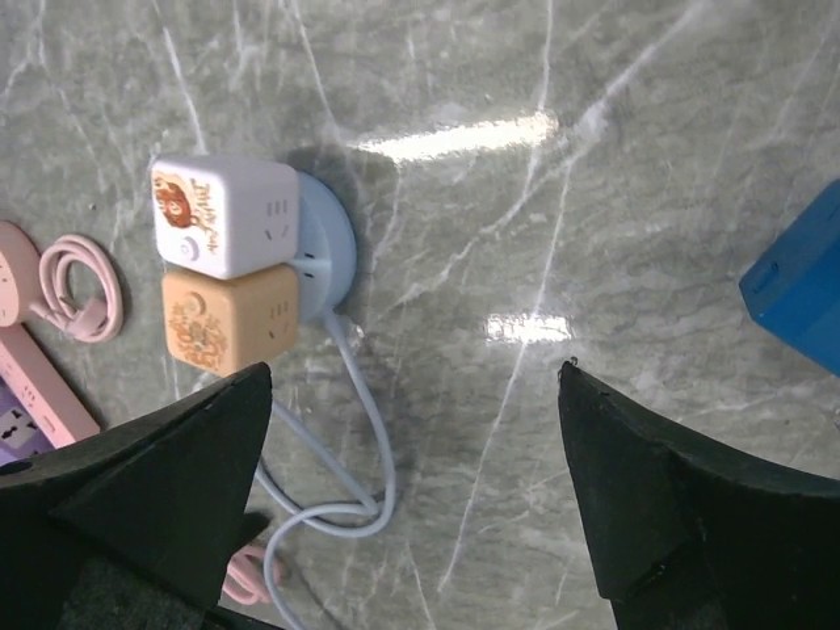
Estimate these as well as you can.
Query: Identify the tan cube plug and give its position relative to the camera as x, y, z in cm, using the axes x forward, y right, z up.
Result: (28.0, -11.1, -0.7)
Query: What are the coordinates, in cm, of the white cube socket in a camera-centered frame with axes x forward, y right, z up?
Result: (25.4, -10.1, 5.1)
